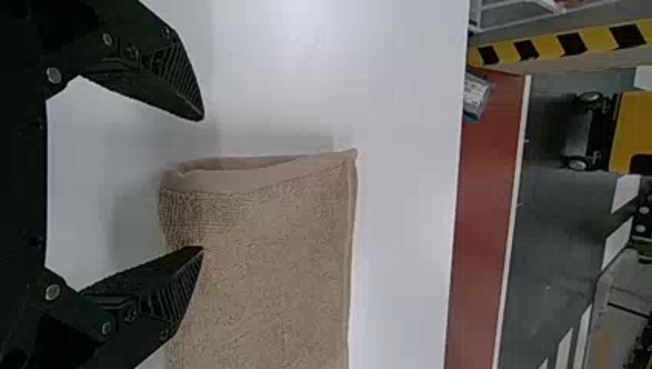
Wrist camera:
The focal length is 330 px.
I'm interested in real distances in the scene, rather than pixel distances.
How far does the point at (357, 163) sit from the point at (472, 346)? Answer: 2820 mm.
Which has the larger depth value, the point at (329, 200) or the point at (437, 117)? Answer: The point at (437, 117).
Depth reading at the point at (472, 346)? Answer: 2575 mm.
